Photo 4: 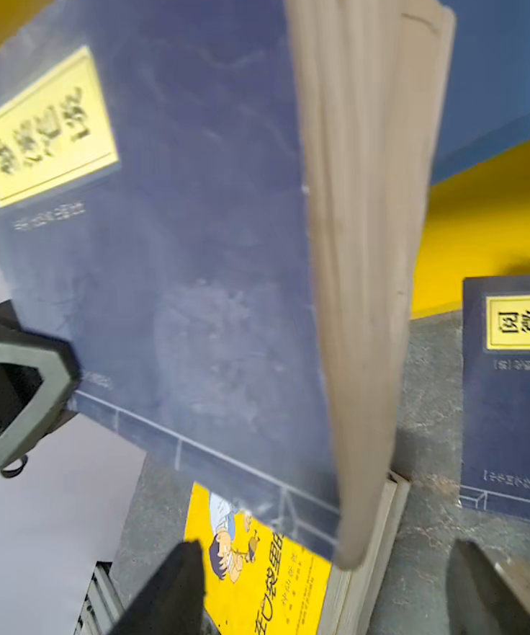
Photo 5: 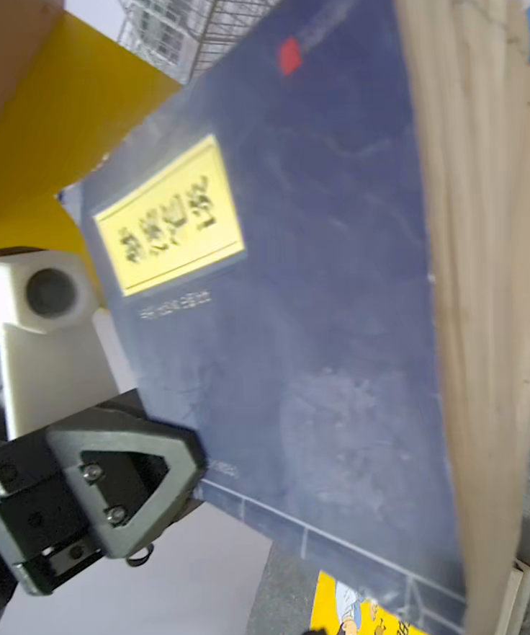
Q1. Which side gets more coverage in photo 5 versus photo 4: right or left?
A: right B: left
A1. B

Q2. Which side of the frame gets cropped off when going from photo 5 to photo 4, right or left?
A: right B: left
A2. B

